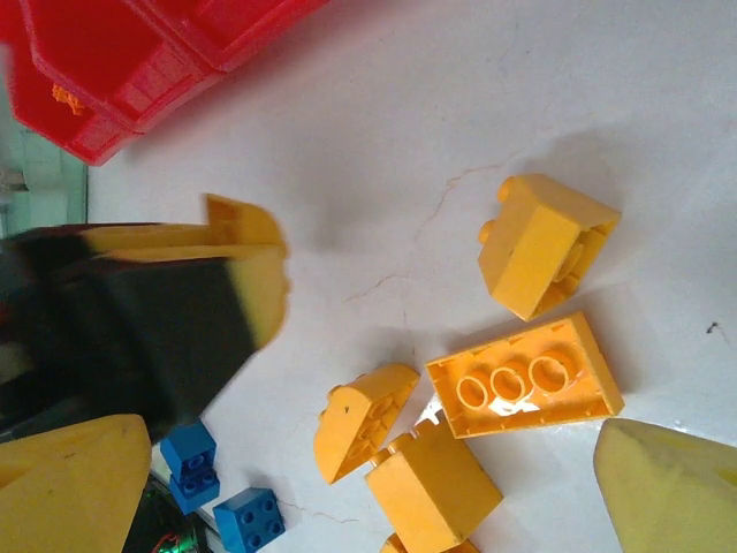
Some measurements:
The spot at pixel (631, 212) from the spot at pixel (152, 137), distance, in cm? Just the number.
35.3

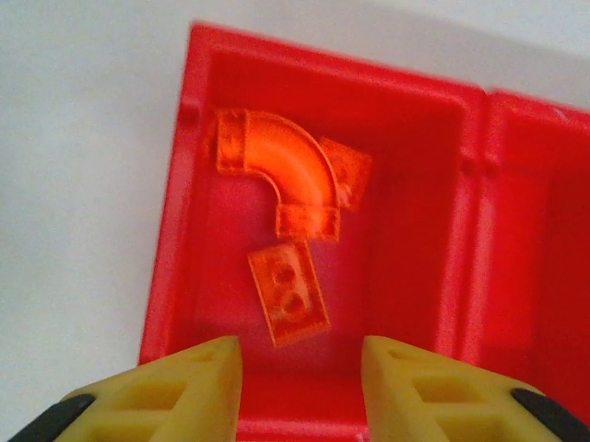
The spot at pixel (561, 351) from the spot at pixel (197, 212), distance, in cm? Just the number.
22.7

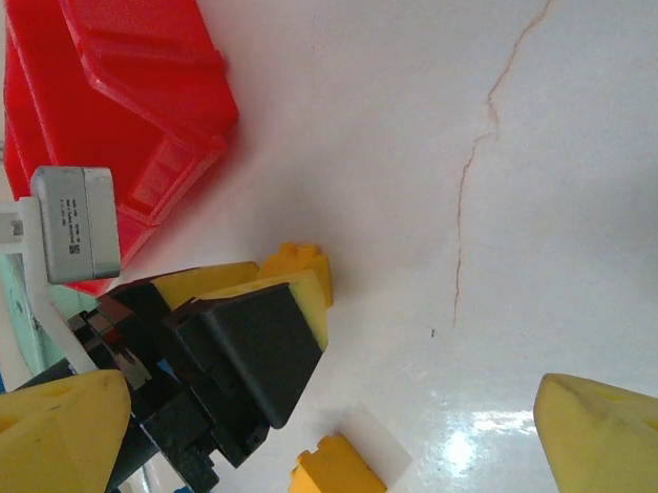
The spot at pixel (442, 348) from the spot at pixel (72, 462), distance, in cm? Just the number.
13.6

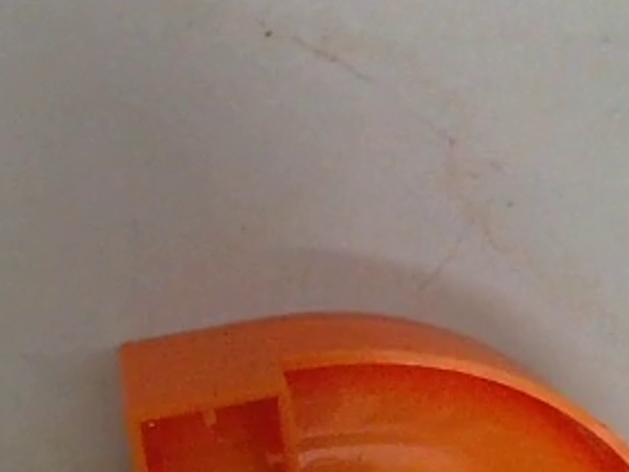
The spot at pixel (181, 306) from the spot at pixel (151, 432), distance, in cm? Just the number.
1.5

